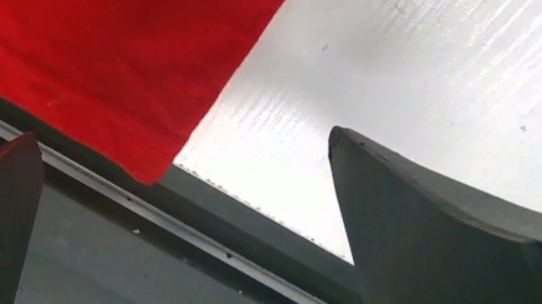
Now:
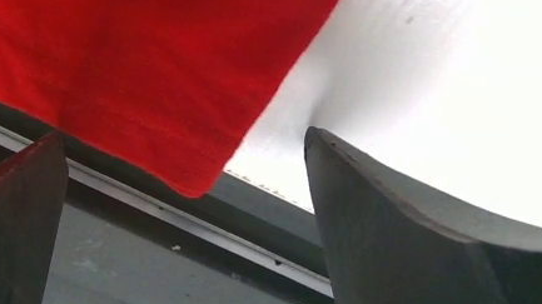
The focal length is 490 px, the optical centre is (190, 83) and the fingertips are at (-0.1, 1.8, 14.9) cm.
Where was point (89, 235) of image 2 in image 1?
[63, 215]
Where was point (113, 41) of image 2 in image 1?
[87, 49]
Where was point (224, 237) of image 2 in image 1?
[178, 225]
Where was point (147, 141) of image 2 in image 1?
[110, 134]
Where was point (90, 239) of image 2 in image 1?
[63, 219]
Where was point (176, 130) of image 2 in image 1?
[134, 126]
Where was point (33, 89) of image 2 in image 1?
[22, 86]
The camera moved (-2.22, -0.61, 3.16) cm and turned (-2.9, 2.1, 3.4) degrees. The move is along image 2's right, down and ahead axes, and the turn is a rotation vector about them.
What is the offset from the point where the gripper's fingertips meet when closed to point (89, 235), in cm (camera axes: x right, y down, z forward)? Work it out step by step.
Same point in image 1: (63, 215)
Lens distortion: small
Without the rotation = (63, 215) rotated by (2.9, -2.1, -3.4) degrees = (53, 198)
Disparity in y = 198 - 235 = -37 px
Pixels from centre = 198 - 83 = 115 px
Depth = (focal length × move down - pixels from centre × move ahead) / disparity = (490 × (-0.61) - 115 × 3.16) / (-37) = (-298.9 - 363.4) / (-37) = -662.3 / (-37) = 17.9 cm
Right of the camera = (x - centre x) × depth / focal length = (89 - 190) × 17.9 / 490 = -3.7 cm
Down from the camera = (y - centre y) × depth / focal length = (235 - 83) × 17.9 / 490 = 5.6 cm
From the fingertips = (right, down, depth) - fingertips = (-3.7, 5.6, 17.9) - (-0.1, 1.8, 14.9) = (-3.6, 3.8, 3.0) cm
Between the fingers? no
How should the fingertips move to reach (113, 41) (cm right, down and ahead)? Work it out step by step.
Same point in image 1: (87, 49)
Lens distortion: small
Without the rotation = (87, 49) rotated by (2.9, -2.1, -3.4) degrees = (65, 30)
Disparity in x = 65 - 113 = -48 px
Pixels from centre = 65 - 190 = -125 px
Depth = (focal length × move right - pixels from centre × move ahead) / disparity = (490 × (-2.22) - (-125) × 3.16) / (-48) = (-1087.8 - (-395)) / (-48) = -692.8 / (-48) = 14.4 cm
Right of the camera = (x - centre x) × depth / focal length = (113 - 190) × 14.4 / 490 = -2.3 cm
Down from the camera = (y - centre y) × depth / focal length = (41 - 83) × 14.4 / 490 = -1.2 cm
From the fingertips = (right, down, depth) - fingertips = (-2.3, -1.2, 14.4) - (-0.1, 1.8, 14.9) = (-2.2, -3.0, -0.5) cm
Between the fingers? no
